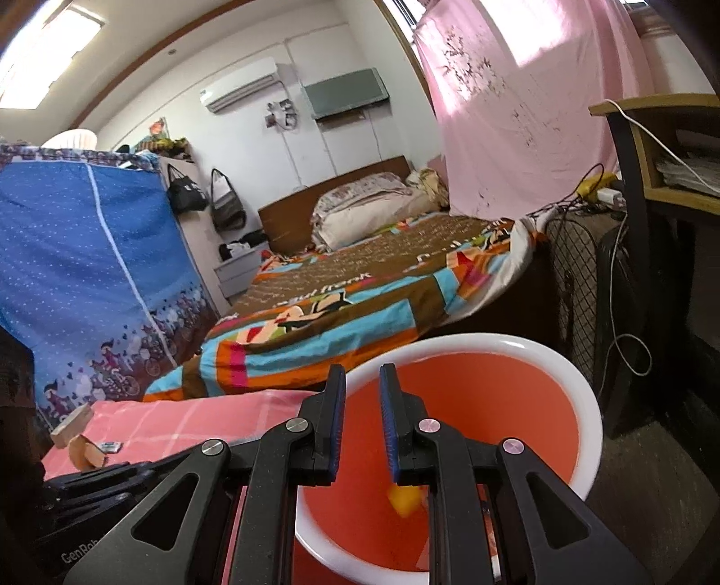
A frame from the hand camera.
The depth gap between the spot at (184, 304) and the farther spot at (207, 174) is 0.78 metres.
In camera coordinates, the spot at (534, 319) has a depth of 0.55 metres.
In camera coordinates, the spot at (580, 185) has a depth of 0.44 metres.
